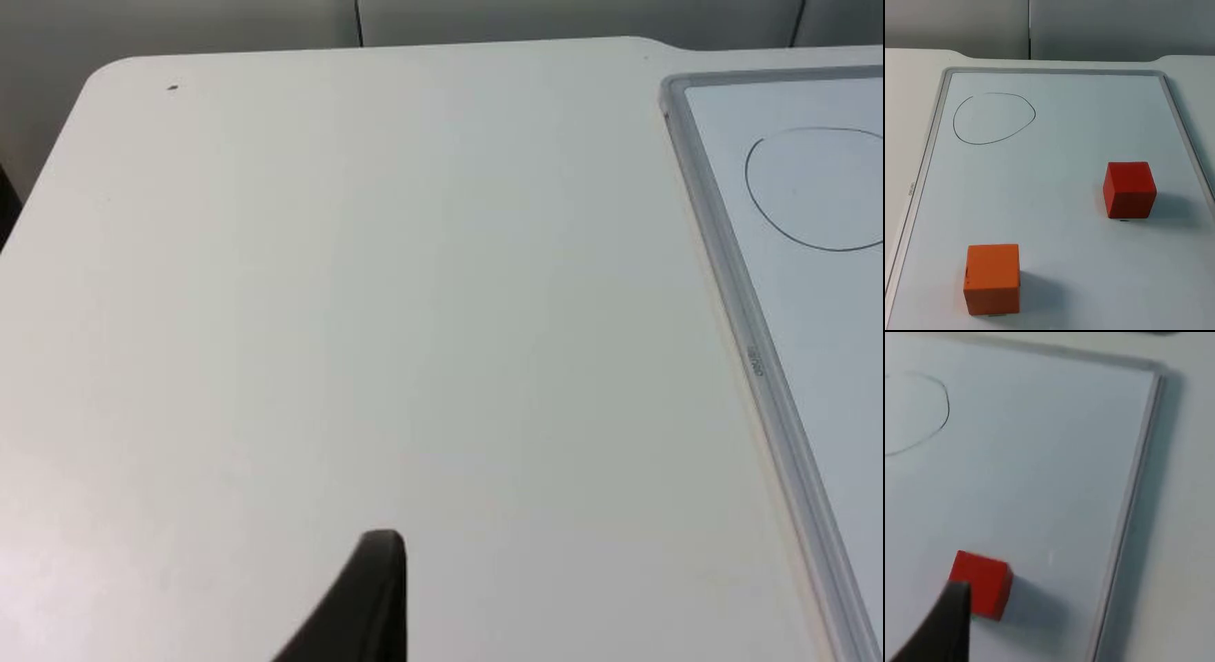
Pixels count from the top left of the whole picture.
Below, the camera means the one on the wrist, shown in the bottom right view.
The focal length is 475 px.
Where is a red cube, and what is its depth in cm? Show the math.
Pixel: (984, 584)
Edges: (972, 612), (986, 557)
Apparent size = sqrt((986 - 972)^2 + (612 - 557)^2) = 57 px
True size ≈ 5.0 cm
Distance = focal length * true size / apparent size = 475 * 5.0 / 57 = 41.7 cm
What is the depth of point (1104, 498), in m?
0.499
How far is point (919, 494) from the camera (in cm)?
53.8
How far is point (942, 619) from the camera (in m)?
0.094
